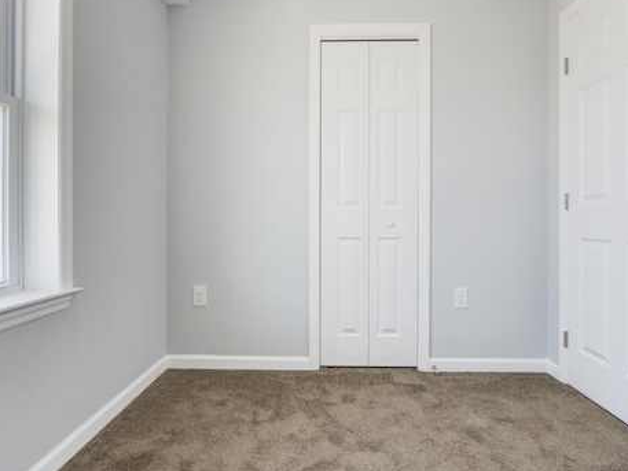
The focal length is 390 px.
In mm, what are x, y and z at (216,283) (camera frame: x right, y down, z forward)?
(-615, 299, 2450)

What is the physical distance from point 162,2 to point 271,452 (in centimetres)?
251

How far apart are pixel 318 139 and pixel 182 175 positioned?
878 mm

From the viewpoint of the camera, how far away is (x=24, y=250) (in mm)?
1407

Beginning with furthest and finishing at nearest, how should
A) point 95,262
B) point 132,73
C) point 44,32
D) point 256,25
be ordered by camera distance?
1. point 256,25
2. point 132,73
3. point 95,262
4. point 44,32

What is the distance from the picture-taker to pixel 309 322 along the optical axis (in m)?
2.43

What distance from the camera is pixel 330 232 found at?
2.45 meters

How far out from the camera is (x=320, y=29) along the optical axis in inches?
93.8

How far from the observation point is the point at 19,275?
4.60ft

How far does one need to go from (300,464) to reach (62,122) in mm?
1547

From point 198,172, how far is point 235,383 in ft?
4.21

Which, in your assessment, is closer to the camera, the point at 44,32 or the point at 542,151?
the point at 44,32

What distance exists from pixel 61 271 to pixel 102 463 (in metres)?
0.74

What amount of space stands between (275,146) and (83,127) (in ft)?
3.64

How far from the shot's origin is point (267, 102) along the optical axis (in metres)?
2.41

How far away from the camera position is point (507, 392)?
2147mm

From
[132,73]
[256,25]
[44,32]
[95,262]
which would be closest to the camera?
[44,32]

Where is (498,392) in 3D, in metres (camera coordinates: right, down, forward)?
(0.98, 0.84, 2.15)

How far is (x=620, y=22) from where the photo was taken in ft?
6.02

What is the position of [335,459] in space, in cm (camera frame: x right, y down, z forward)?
(8, 86, 153)

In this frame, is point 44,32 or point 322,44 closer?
point 44,32

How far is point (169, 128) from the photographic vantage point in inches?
95.4
